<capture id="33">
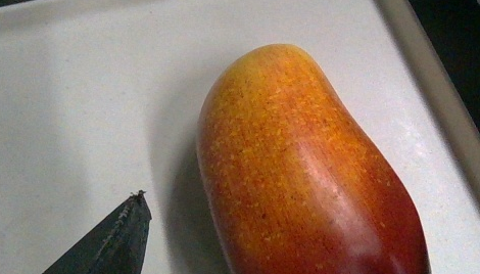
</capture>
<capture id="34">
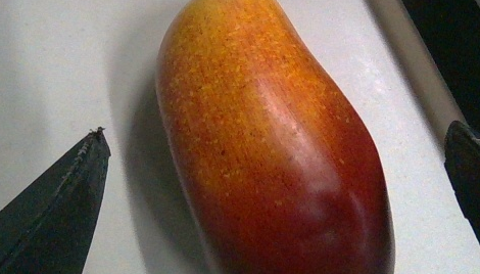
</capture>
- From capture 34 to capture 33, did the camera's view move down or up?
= up
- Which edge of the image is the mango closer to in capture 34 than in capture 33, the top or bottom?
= top
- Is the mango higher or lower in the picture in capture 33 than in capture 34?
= lower
